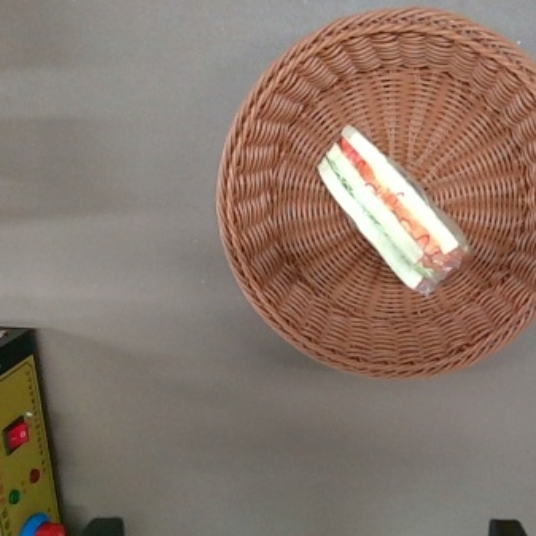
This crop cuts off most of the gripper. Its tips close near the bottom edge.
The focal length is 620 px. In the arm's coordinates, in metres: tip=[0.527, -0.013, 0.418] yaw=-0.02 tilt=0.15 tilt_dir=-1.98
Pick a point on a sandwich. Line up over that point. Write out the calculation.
Sandwich: at (395, 207)
Spot straight below the gripper: (366, 254)
Offset right in the picture ~ 0.025 m
Offset up in the picture ~ 0.051 m
Picture right, in the arm's axes = (cos(yaw), sin(yaw)) = (cos(-0.02), sin(-0.02)) = (1.000, -0.020)
Picture up, in the arm's axes = (-sin(yaw), cos(yaw)) = (0.020, 1.000)
Move = offset right * picture right + offset up * picture up = 0.025 * (1.000, -0.020) + 0.051 * (0.020, 1.000) = (0.026, 0.050) m
New position = tip + move = (0.527, -0.013) + (0.026, 0.050) = (0.553, 0.037) m
Distance to move = sqrt(0.026**2 + 0.050**2) = 0.056 m
Already lined up (within 0.02 m)? 0.056 >= 0.02, so no
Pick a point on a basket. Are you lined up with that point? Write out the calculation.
Basket: at (275, 244)
Spot straight below the gripper: (366, 254)
Offset right in the picture ~ -0.080 m
Offset up in the picture ~ 0.010 m
Picture right, in the arm's axes = (cos(yaw), sin(yaw)) = (cos(-0.02), sin(-0.02)) = (1.000, -0.020)
Picture up, in the arm's axes = (-sin(yaw), cos(yaw)) = (0.020, 1.000)
Move = offset right * picture right + offset up * picture up = -0.080 * (1.000, -0.020) + 0.010 * (0.020, 1.000) = (-0.080, 0.012) m
New position = tip + move = (0.527, -0.013) + (-0.080, 0.012) = (0.447, -0.001) m
Distance to move = sqrt((-0.080)**2 + 0.012**2) = 0.081 m
Lined up (within 0.02 m)? 0.081 >= 0.02, so no
